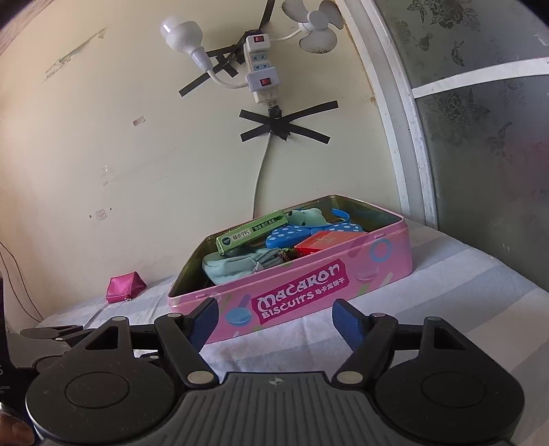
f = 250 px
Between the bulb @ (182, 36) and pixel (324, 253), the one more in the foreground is pixel (324, 253).
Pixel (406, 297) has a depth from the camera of 0.24 meters.
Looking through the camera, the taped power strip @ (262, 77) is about 0.42 meters away.
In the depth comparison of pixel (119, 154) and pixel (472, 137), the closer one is pixel (472, 137).
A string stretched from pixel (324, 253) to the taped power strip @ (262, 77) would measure 0.38 meters.
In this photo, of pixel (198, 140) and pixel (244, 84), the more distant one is pixel (198, 140).
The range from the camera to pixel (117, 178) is 0.52 meters.
